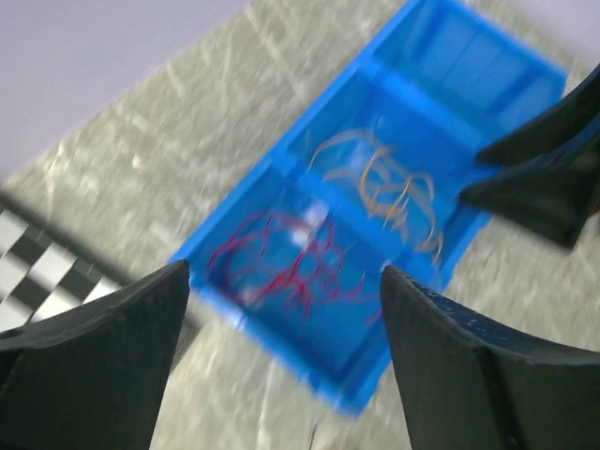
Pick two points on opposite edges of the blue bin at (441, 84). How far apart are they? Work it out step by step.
Actual span ≈ 24.2 cm
Edges: (287, 132), (464, 250)
Span in pixels = sqrt((464 - 287)^2 + (250 - 132)^2) = 213 px
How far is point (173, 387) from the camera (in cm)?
41.3
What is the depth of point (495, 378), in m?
0.06
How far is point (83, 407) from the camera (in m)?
0.08
